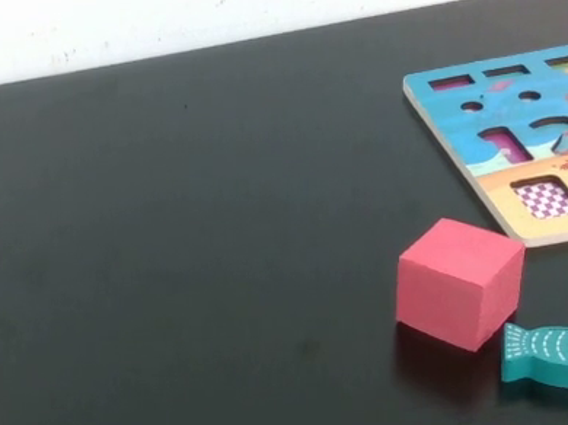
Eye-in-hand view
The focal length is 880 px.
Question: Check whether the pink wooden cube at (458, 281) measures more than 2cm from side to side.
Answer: Yes

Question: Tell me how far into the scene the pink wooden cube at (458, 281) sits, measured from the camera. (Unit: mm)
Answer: Around 312mm

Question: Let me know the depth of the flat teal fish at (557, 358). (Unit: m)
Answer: Around 0.300m

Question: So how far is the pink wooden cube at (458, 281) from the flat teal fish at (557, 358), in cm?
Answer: Around 4.1cm

